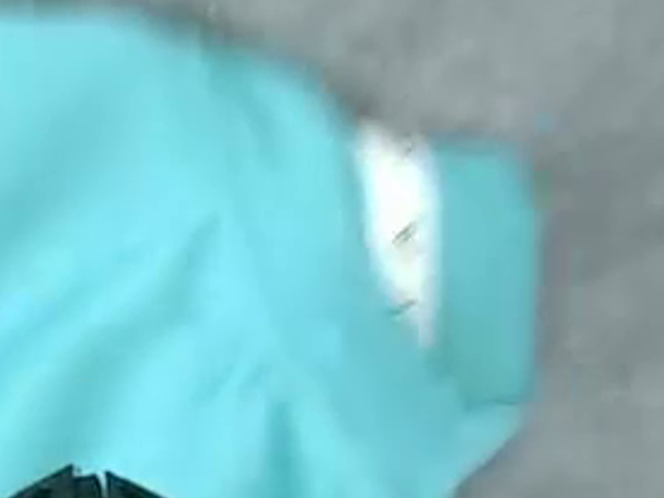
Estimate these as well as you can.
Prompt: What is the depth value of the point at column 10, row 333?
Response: 0.194 m

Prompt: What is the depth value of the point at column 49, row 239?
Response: 0.191 m

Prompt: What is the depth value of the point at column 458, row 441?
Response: 0.209 m

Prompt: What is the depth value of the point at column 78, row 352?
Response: 0.196 m

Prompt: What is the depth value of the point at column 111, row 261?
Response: 0.193 m

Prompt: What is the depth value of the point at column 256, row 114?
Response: 0.191 m

